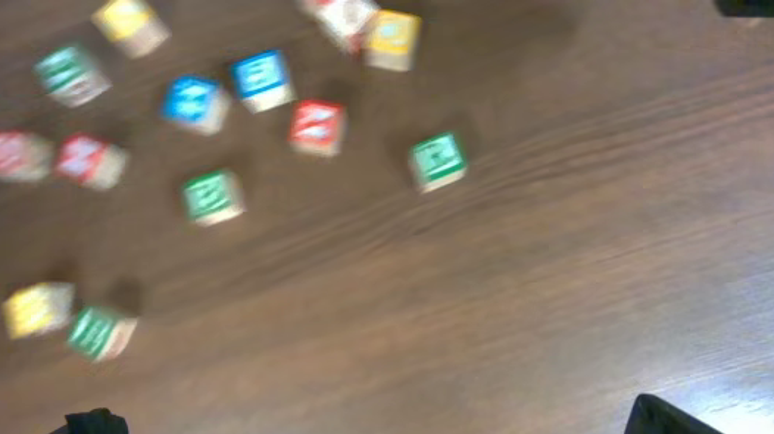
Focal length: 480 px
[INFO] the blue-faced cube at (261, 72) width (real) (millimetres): 39
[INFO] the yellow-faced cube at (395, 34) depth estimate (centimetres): 35.5
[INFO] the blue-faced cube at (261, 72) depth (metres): 0.364
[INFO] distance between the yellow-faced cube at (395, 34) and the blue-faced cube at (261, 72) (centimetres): 10.5
